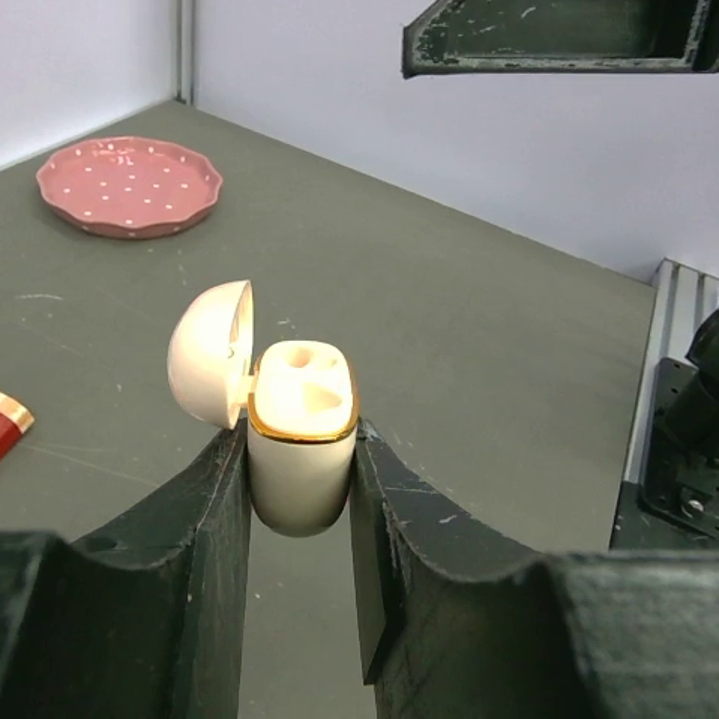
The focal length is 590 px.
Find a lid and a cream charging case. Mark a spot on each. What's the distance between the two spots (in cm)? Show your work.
Lid: pixel (210, 344), depth ≈ 11.1 cm
Cream charging case: pixel (297, 397), depth ≈ 12.2 cm
Offset in the image plane ≈ 2.0 cm
Depth offset = 12.2 − 11.1 = 1.1 cm
Straight-line distance = √(offset in the image plane² + depth offset²) = √(2.0² + 1.1²) = 2.3 cm
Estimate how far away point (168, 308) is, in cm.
53.7
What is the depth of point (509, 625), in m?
0.040
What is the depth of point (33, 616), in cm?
3.5
